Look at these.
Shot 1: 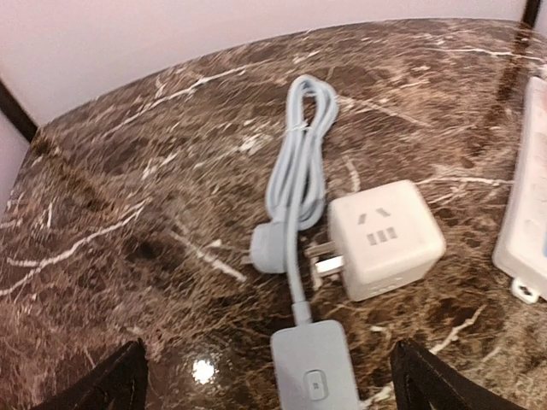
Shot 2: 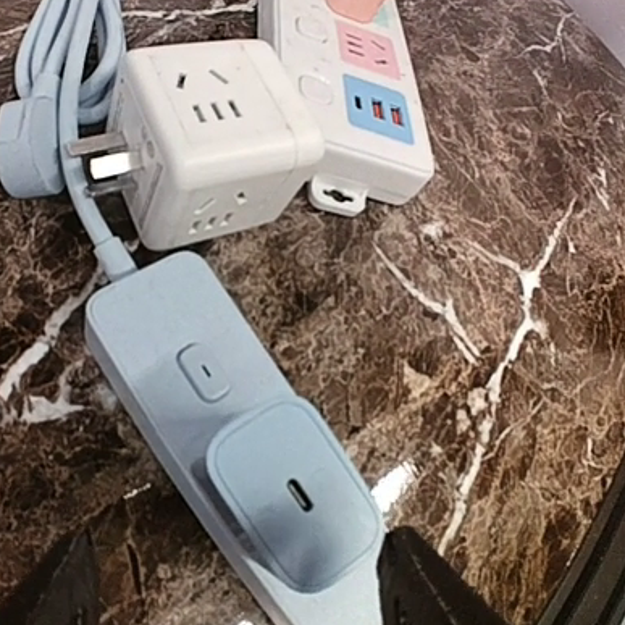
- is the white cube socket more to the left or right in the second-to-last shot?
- Right
